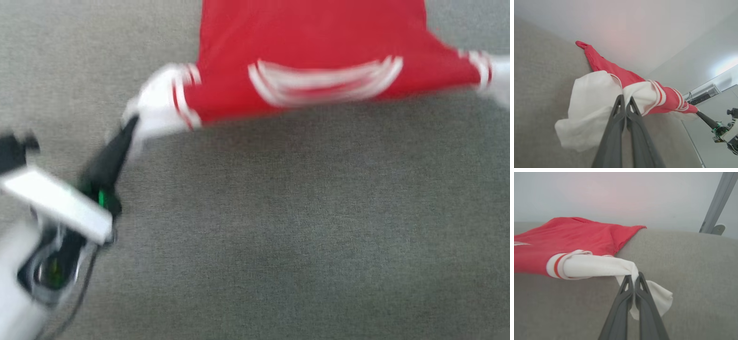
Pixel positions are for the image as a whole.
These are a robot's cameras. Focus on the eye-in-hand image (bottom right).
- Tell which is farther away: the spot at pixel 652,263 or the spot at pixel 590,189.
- the spot at pixel 590,189
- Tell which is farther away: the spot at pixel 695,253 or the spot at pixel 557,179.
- the spot at pixel 557,179
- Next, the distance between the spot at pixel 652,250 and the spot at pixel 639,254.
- 0.034 m
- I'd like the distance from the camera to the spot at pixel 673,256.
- 0.268 m
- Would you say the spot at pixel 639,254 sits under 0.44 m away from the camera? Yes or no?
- yes
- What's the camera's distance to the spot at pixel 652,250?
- 0.286 m
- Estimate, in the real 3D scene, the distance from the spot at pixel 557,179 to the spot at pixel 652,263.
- 0.431 m
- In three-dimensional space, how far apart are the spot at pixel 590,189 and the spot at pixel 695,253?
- 0.403 m
